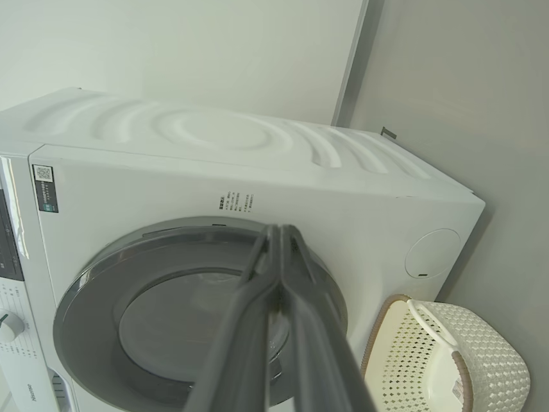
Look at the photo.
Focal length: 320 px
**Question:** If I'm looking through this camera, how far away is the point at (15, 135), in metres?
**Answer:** 0.437 m

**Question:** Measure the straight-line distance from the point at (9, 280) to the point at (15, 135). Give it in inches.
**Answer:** 8.5 in

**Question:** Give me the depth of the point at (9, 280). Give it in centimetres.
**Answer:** 45.2 cm

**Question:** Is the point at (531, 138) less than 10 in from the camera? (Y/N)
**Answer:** N

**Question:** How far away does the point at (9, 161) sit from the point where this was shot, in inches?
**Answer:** 15.3 in

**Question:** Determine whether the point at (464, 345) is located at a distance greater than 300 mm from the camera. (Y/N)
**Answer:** Y

